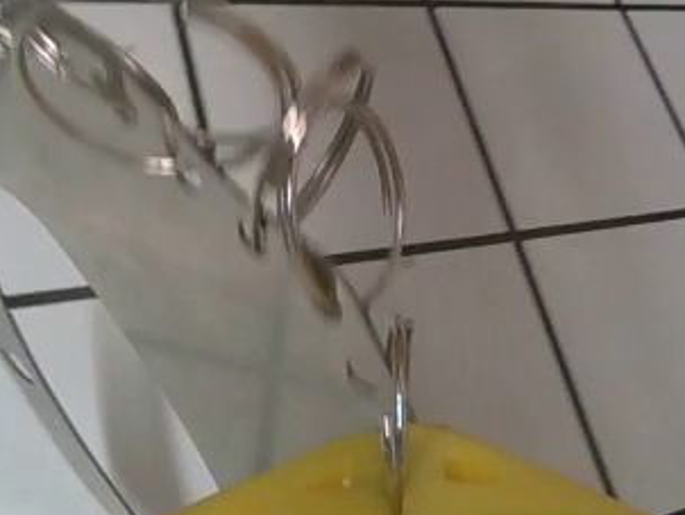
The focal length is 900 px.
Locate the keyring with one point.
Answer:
[178, 305]

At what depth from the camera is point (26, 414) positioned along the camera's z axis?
23.0 centimetres

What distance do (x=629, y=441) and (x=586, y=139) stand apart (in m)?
0.114

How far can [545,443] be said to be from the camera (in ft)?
0.919

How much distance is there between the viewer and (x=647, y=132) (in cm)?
35.4

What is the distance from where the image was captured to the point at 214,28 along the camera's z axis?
0.971 ft

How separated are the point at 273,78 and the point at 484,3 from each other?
11.0cm

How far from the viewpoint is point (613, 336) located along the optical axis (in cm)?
30.6

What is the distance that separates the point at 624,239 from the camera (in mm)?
326

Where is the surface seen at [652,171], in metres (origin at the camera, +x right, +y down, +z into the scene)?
(0.122, -0.034, 0.345)

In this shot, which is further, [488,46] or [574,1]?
[574,1]

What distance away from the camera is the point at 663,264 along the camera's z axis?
0.328 m

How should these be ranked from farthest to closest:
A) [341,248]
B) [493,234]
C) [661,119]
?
[661,119], [493,234], [341,248]

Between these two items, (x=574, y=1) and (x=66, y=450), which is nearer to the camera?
(x=66, y=450)

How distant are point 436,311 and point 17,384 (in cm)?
12.4

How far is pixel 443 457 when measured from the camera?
0.084 meters

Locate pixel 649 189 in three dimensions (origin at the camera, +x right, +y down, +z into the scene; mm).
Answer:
(119, -26, 341)

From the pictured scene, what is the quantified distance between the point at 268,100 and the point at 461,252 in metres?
0.081
